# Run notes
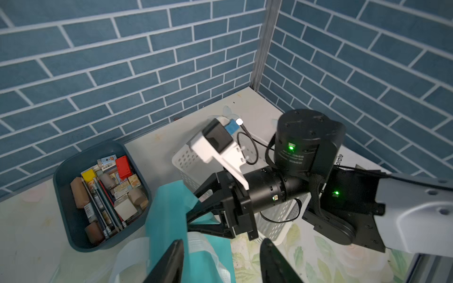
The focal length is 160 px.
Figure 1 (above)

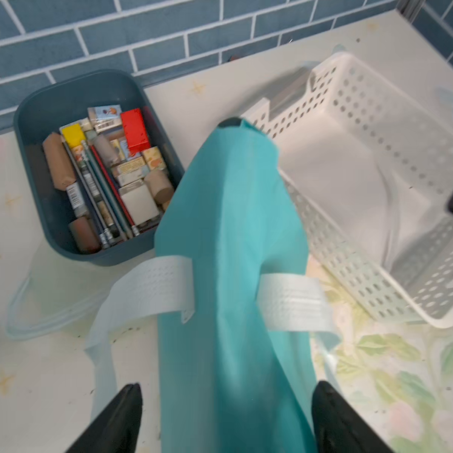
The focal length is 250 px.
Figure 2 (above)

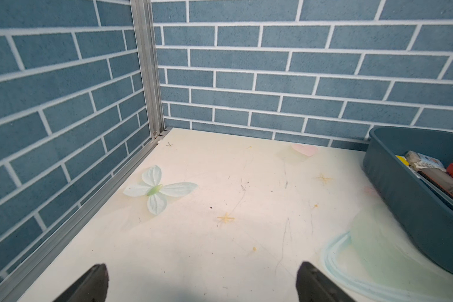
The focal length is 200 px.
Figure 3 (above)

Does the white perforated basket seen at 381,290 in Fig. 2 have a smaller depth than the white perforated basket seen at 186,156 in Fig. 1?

yep

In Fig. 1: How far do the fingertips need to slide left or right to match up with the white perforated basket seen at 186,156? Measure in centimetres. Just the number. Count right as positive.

-9.7

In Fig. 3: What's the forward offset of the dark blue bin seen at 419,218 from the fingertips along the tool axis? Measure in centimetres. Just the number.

11.0

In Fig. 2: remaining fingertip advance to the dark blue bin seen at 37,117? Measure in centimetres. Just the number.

31.8

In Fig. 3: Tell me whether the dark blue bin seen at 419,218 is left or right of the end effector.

right

